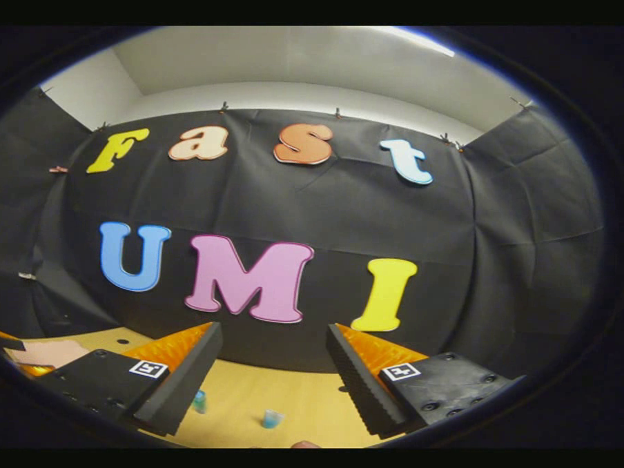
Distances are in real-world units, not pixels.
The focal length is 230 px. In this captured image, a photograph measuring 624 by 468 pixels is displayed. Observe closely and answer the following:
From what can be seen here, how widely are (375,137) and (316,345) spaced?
2.850 ft

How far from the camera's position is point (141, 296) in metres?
0.618

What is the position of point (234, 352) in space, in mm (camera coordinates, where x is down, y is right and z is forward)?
(484, -261, 641)

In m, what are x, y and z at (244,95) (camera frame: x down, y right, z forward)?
(-0.977, -0.362, 1.048)

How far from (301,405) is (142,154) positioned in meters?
1.227

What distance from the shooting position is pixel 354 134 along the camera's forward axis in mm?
727

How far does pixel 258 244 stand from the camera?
2.175ft

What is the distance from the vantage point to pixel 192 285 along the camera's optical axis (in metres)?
0.650

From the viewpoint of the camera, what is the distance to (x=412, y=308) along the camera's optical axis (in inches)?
26.56

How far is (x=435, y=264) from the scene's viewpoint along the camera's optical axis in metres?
0.689

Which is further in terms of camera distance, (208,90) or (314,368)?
(208,90)

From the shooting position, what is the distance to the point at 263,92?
1.074m

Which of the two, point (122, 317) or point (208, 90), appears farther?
point (208, 90)

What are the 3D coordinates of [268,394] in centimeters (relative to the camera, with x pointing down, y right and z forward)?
(60.5, -11.4, 53.2)

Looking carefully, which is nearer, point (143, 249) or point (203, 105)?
point (143, 249)

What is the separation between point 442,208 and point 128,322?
1.341 meters

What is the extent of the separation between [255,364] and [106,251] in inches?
29.90

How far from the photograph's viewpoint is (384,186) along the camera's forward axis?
698mm

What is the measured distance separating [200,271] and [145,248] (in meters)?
0.253

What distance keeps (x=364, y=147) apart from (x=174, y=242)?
77.7cm

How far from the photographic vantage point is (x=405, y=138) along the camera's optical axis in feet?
2.422
